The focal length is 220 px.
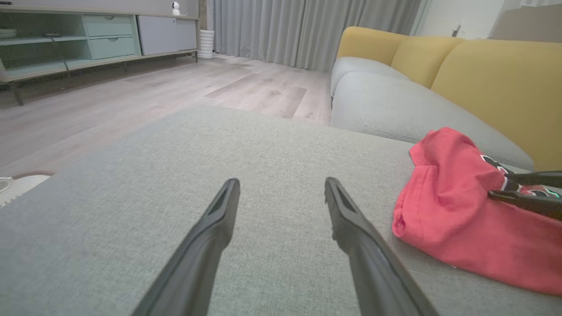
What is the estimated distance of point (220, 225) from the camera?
77 mm

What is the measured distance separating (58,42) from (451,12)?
3.24m

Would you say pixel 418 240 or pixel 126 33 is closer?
pixel 418 240

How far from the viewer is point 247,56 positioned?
3.58 meters

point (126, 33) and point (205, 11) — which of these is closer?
point (126, 33)

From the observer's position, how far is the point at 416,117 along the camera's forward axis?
0.66m

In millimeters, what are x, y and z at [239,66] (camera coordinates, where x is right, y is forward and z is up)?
(-568, 2883, 1381)

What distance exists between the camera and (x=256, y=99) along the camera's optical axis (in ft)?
5.72

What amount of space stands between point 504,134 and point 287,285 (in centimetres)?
102.9

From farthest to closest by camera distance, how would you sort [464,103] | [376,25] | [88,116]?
[376,25] → [88,116] → [464,103]

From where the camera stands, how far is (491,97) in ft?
2.85

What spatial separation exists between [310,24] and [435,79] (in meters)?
2.46

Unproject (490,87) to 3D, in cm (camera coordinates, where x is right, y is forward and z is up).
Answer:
(90.3, 88.4, 34.6)

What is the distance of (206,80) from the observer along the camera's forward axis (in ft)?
6.69

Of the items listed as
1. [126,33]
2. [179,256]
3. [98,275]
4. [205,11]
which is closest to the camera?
[179,256]

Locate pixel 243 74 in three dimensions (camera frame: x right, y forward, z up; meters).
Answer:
(-0.442, 2.455, 1.073)

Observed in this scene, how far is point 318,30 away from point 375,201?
3.66 m

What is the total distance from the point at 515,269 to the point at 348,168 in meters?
0.20

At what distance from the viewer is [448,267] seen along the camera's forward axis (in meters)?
0.19

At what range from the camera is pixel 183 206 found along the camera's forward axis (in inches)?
8.71

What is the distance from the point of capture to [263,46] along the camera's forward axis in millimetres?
3457

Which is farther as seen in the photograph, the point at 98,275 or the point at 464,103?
the point at 464,103

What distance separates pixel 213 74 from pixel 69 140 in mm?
1612
